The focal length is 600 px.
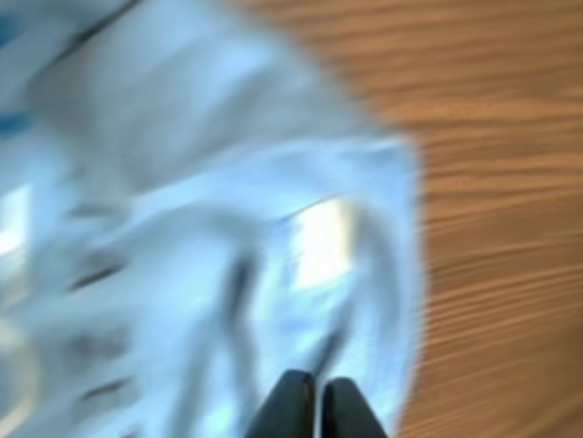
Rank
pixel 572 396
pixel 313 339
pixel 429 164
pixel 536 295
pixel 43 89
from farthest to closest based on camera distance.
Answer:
pixel 572 396, pixel 536 295, pixel 429 164, pixel 313 339, pixel 43 89

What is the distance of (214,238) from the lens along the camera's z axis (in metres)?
0.181

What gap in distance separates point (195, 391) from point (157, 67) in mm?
103

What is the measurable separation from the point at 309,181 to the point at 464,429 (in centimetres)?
17.0

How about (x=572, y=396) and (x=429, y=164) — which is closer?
(x=429, y=164)

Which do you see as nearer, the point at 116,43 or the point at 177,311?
the point at 116,43

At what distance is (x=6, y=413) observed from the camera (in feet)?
0.544

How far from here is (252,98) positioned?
0.171 meters

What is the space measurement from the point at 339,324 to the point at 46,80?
11.9 cm

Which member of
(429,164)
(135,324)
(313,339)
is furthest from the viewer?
(429,164)

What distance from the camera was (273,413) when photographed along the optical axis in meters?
0.078

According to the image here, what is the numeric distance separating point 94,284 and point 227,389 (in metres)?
0.058

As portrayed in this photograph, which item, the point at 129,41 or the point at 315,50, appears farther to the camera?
the point at 315,50

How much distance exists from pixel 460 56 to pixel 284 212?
0.364 feet

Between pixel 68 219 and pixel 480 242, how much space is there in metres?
0.179

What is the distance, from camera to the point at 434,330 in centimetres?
26.5

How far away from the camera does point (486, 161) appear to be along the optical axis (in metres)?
0.257

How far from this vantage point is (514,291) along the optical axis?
282 mm

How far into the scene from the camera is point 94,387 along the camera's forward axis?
179 millimetres

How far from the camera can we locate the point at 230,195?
0.582ft

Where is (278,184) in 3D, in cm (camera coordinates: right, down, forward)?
(-0.4, -1.0, 18.1)

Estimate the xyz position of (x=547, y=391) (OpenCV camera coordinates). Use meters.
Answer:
(0.133, 0.089, 0.308)

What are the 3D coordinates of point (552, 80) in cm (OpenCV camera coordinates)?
(11.9, -6.3, 26.3)
